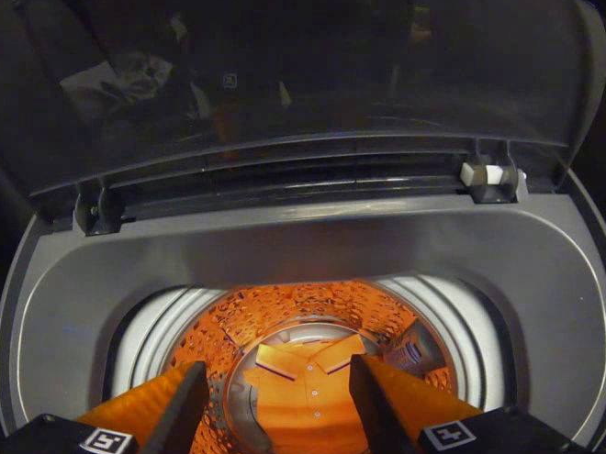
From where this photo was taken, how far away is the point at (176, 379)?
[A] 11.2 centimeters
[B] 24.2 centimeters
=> [A]
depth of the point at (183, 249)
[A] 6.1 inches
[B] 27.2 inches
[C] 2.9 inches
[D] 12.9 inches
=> [A]
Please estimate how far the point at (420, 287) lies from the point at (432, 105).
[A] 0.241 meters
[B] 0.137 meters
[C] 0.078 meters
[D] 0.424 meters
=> [B]
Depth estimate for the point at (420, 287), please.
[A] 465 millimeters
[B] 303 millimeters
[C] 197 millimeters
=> [C]
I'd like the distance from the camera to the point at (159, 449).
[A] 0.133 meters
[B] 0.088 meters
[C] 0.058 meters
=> [C]
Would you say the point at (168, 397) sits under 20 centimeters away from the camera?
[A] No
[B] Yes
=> [B]
